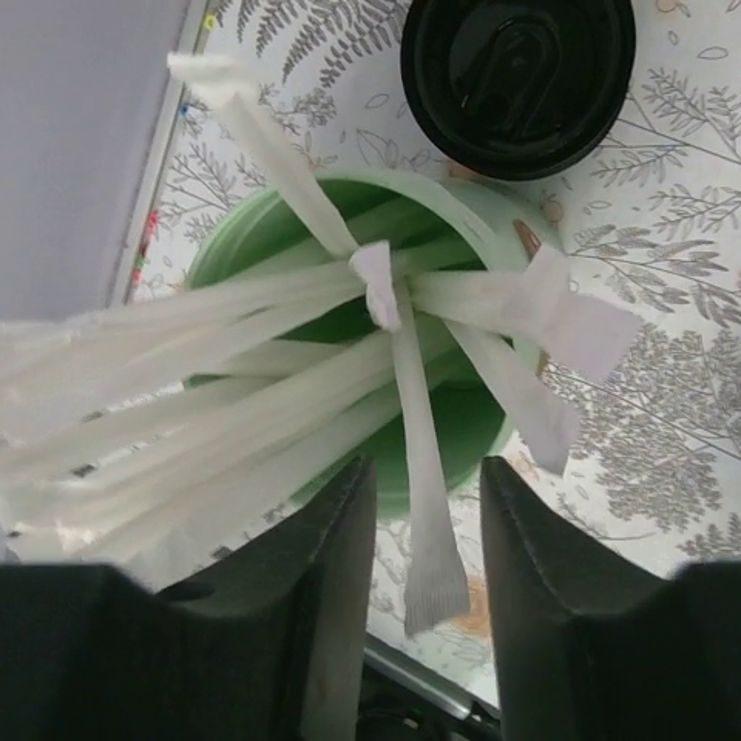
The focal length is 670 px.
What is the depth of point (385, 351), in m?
0.238
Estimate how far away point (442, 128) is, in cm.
26.6
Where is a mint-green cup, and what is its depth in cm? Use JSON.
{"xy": [258, 240], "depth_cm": 20.3}
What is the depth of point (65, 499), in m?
0.167
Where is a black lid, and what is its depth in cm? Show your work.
Pixel: (517, 65)
Edge pixels: (406, 90), (625, 90)
Span in pixels = 625 − 406 = 219 px
Physical span ≈ 8.5 cm
Distance = focal length × physical span ÷ span in pixels = 670 × 8.5 ÷ 219 = 26.0 cm
